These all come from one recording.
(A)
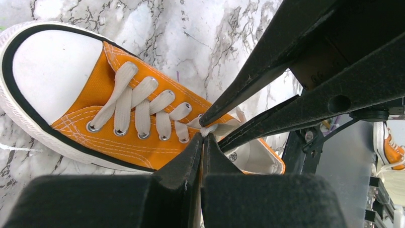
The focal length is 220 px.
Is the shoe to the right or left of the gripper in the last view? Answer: left
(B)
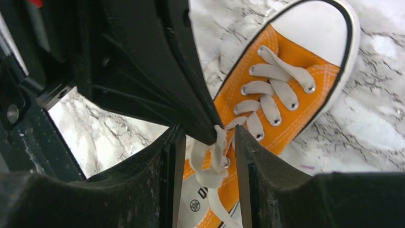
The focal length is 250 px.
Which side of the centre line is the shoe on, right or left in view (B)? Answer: right
